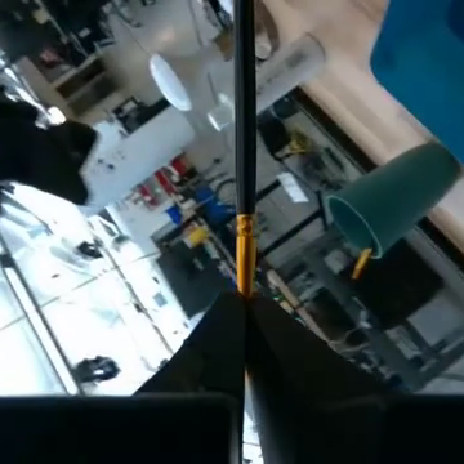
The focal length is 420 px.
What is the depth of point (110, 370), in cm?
379.1
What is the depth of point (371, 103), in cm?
50.5
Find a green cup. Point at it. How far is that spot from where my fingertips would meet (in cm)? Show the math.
Where the fingertips would meet: at (243, 308), depth ≈ 11.0 cm
Green cup: at (377, 208), depth ≈ 42.8 cm
Ahead = object depth - fingertip depth = 42.8 - 11.0 = 31.8 cm
Right of the fingertips ≈ 16.7 cm
Down from the fingertips ≈ -4.7 cm
Total distance = √(ahead² + right² + down²) = √(31.8² + 16.7² + (-4.7)²) = 36.2 cm
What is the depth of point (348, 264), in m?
2.866
